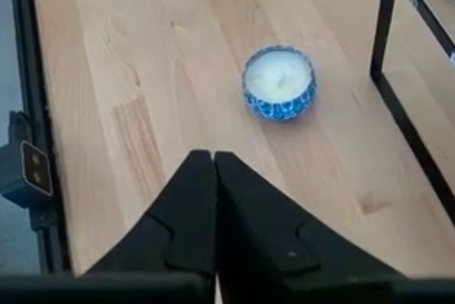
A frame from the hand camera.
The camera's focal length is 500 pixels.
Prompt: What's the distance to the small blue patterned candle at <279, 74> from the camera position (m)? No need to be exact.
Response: 0.43 metres

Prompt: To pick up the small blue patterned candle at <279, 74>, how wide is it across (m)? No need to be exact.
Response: 0.06 metres

